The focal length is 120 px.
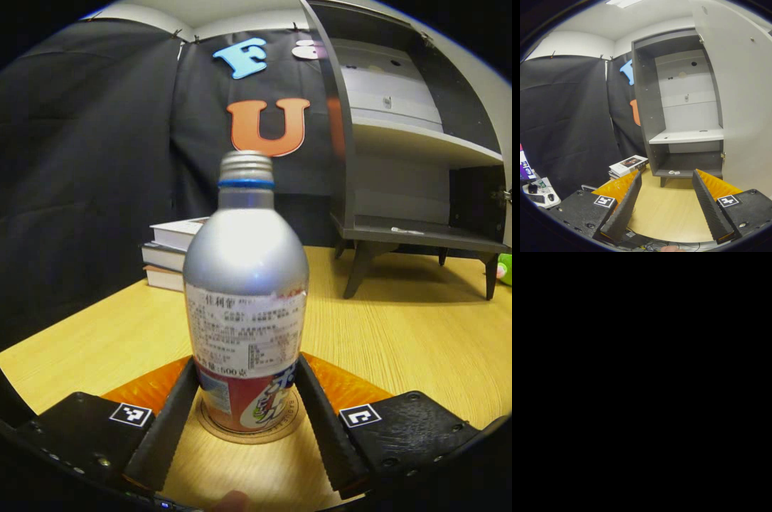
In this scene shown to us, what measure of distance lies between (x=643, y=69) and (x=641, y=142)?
27.14 inches

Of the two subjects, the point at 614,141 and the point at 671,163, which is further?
the point at 614,141

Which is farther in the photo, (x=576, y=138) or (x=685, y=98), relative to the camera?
(x=576, y=138)

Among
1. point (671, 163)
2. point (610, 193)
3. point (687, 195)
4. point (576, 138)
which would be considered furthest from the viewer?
point (576, 138)

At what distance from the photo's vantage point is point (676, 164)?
1.795 feet

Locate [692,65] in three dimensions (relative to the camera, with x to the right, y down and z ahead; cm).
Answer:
(25.8, -41.9, 53.4)

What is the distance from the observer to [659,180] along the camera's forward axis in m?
0.59

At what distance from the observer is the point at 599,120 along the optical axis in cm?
97.8

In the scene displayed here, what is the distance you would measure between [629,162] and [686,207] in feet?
1.67

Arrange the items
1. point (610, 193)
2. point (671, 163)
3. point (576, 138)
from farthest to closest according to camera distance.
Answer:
point (576, 138) > point (671, 163) > point (610, 193)

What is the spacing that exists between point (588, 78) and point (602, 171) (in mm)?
979

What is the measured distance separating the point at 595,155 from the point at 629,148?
0.34 metres

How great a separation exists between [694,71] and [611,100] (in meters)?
0.81

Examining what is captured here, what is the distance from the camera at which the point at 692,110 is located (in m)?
0.58

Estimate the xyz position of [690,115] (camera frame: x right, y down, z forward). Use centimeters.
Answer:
(24.7, -7.2, 59.3)

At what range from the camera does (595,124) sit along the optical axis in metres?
0.94

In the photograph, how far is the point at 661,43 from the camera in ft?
1.41

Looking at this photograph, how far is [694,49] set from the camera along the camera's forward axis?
50.5 cm

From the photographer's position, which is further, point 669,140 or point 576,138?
point 576,138

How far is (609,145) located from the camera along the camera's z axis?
1.03m

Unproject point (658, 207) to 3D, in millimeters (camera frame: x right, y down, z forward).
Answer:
(32, 404, 363)

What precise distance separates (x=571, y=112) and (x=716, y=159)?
3.594ft

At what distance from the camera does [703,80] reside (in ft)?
1.71
